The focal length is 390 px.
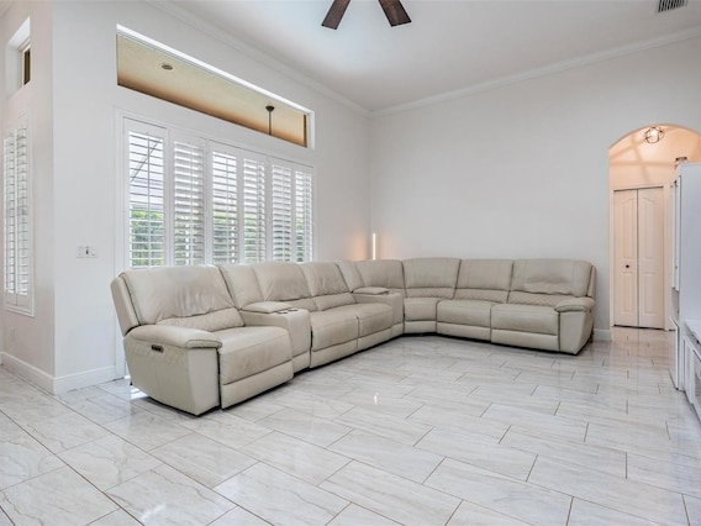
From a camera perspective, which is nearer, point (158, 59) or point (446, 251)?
point (158, 59)

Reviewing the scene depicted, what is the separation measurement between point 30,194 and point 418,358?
3947 millimetres

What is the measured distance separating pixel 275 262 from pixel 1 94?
3165 millimetres

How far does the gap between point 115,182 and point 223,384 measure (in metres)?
2.10

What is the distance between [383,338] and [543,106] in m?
3.78

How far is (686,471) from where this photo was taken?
194 cm

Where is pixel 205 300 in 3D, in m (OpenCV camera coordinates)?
(-1.30, 0.34, 3.48)

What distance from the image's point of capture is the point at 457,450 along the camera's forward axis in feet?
7.15

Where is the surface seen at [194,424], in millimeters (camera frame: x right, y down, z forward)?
(-1028, 1062, 2567)

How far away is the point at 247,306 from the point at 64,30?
271 cm

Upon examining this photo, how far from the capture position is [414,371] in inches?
145

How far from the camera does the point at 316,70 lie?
518 centimetres

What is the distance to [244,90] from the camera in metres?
4.68

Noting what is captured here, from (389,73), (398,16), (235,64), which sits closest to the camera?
(398,16)

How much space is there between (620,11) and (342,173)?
3.82 meters

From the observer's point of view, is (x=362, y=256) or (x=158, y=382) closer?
(x=158, y=382)

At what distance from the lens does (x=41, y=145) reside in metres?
3.28

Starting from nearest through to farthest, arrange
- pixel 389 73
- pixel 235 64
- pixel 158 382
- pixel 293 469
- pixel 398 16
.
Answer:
pixel 293 469, pixel 158 382, pixel 398 16, pixel 235 64, pixel 389 73

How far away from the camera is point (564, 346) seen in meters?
4.14

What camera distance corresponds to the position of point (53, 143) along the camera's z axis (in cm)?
313

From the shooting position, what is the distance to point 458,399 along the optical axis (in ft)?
9.66

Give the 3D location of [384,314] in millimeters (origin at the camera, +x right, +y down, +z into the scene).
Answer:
(411, 618, 4681)

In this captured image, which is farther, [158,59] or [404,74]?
[404,74]
